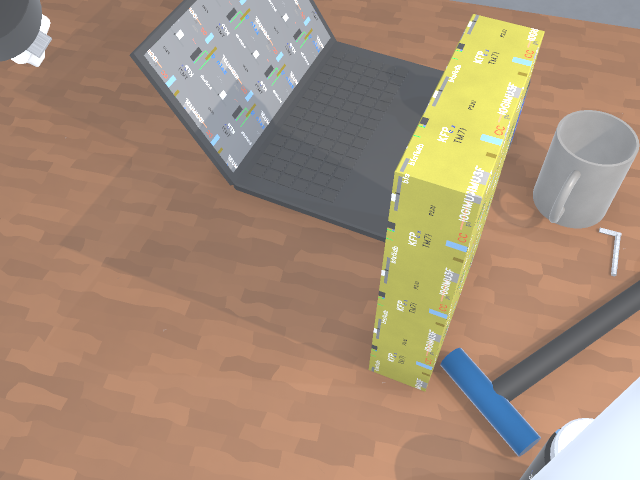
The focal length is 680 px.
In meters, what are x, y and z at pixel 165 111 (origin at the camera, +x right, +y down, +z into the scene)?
(-0.206, -0.172, 0.912)

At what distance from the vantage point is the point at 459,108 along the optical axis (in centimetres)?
48.9

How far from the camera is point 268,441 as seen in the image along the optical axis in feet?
2.095

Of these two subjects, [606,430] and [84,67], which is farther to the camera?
[84,67]

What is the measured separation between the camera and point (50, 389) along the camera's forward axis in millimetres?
669

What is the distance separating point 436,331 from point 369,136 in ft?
1.173

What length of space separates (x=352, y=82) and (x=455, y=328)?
389mm

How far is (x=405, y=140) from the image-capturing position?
34.00 inches

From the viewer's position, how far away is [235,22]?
0.834 metres

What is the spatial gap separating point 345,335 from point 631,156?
14.00 inches

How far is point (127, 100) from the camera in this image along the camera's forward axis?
3.036ft

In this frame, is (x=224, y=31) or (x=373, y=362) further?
(x=224, y=31)

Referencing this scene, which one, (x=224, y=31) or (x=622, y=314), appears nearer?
(x=622, y=314)

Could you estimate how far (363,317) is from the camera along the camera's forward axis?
2.363 feet

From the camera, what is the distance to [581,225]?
789mm

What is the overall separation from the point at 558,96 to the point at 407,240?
0.541 meters

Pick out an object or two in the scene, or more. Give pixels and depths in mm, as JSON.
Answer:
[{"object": "laptop", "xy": [289, 105], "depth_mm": 902}, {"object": "box", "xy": [447, 194], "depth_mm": 449}]

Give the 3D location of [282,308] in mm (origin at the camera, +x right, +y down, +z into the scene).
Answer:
(-40, 73, 727)
